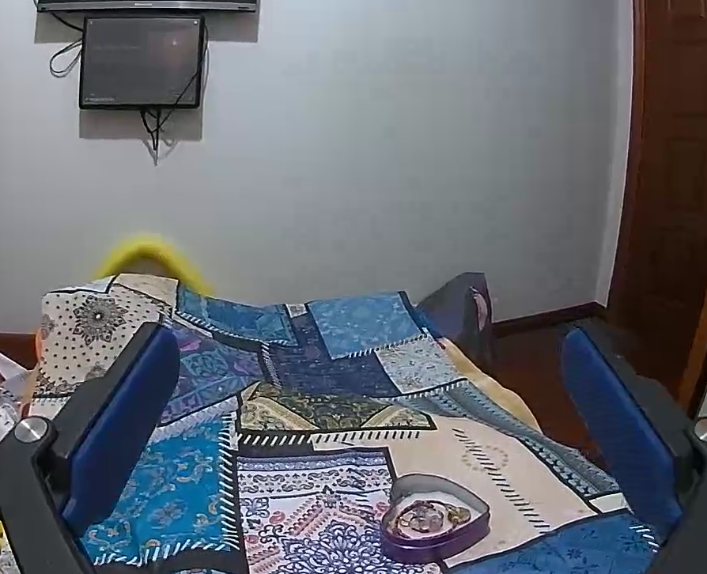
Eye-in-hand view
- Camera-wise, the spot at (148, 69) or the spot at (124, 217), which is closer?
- The spot at (148, 69)
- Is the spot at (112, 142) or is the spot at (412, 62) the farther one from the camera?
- The spot at (412, 62)
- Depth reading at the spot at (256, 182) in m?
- 1.57 m
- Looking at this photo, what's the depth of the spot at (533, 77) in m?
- 1.77 m
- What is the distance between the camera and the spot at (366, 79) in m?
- 1.56 m
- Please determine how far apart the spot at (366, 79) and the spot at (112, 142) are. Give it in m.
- 0.89 m
